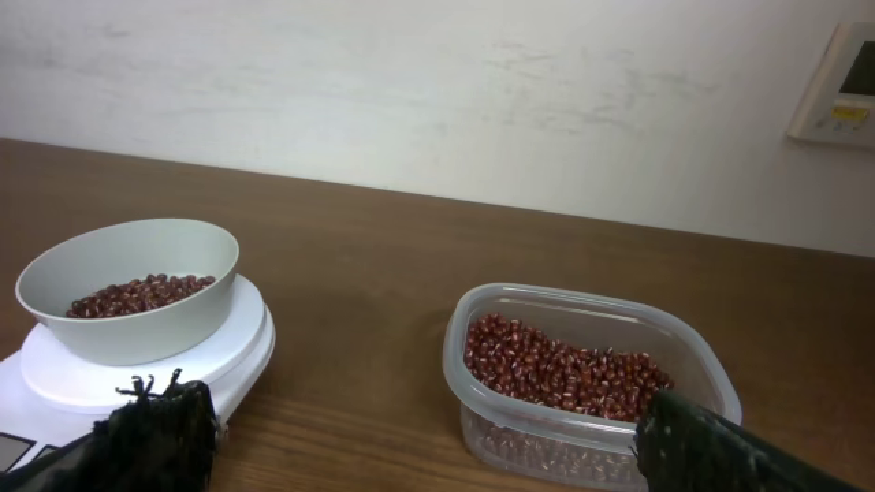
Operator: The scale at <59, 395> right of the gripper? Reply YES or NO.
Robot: NO
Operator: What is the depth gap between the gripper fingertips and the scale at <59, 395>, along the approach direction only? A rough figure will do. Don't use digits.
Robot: five inches
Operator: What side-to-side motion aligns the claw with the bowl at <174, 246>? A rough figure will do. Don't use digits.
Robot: left eight inches
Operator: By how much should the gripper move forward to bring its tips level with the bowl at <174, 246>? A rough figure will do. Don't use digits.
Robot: nine inches
